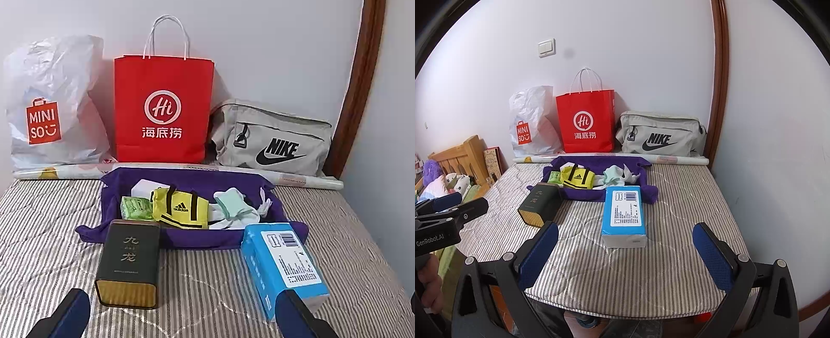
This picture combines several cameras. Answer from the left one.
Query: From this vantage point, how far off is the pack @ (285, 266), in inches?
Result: 13.8 in
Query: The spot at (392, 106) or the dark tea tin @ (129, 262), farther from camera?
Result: the spot at (392, 106)
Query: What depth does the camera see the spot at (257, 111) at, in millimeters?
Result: 661 mm
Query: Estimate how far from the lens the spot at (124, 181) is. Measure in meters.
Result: 0.542 m
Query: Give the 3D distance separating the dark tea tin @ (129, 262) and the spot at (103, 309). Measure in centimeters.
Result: 8.2 cm
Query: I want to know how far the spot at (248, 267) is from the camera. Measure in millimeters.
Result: 416 mm
